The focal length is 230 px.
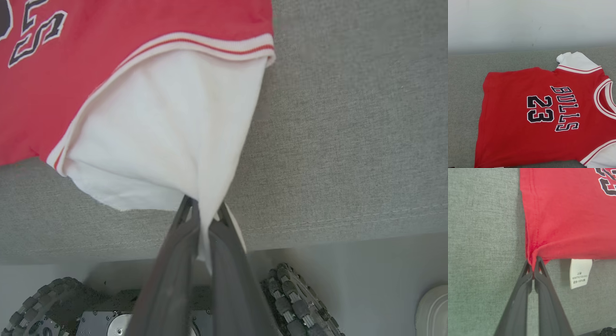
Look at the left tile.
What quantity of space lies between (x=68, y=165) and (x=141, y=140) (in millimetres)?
63

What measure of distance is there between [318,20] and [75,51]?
0.166 metres

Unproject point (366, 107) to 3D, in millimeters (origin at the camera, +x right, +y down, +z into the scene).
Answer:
(90, -38, 152)

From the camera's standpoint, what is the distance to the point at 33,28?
172mm

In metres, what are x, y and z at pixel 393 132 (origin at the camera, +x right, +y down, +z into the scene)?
(0.108, -0.023, 0.151)

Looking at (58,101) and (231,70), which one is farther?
(58,101)

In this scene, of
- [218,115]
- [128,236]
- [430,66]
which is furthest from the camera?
[128,236]

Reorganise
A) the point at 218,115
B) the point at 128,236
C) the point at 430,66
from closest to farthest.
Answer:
the point at 218,115 < the point at 430,66 < the point at 128,236

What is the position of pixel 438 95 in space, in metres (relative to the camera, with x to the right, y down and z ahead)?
(0.132, -0.045, 0.146)

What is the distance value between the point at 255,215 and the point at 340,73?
0.109 metres

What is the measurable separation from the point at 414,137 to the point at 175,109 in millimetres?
150

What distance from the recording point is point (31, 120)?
165mm

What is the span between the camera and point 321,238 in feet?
0.570

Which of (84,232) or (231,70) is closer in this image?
(231,70)

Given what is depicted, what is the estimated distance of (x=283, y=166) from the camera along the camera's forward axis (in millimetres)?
162

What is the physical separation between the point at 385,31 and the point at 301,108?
6.7 cm

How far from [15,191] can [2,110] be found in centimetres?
7.0

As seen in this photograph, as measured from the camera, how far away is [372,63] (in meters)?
0.150

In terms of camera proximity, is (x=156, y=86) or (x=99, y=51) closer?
(x=156, y=86)

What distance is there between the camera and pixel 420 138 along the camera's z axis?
5.89 inches

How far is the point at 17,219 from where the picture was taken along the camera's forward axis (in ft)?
0.631

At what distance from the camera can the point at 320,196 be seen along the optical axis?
0.535 feet

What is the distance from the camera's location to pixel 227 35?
125 millimetres
